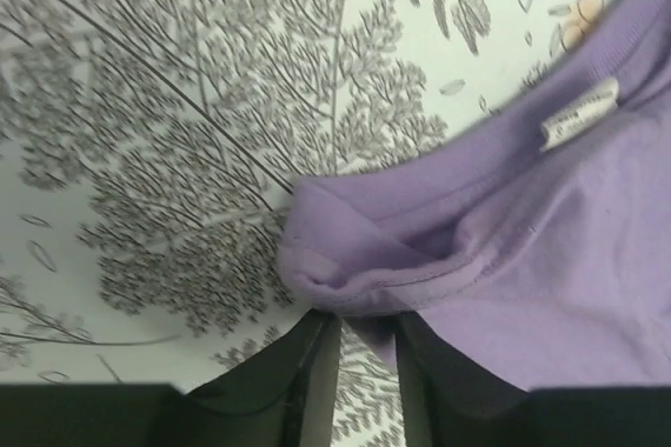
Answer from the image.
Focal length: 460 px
Query: How distant is the white label from the gripper fingertips (mm)?
Result: 94mm
Query: Tell me whether the soft purple cloth shirt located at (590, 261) is left or right of the end effector.
Result: right
Query: Distance from the jaw tips to the soft purple cloth shirt along the approach axis (mm)?
Result: 17mm
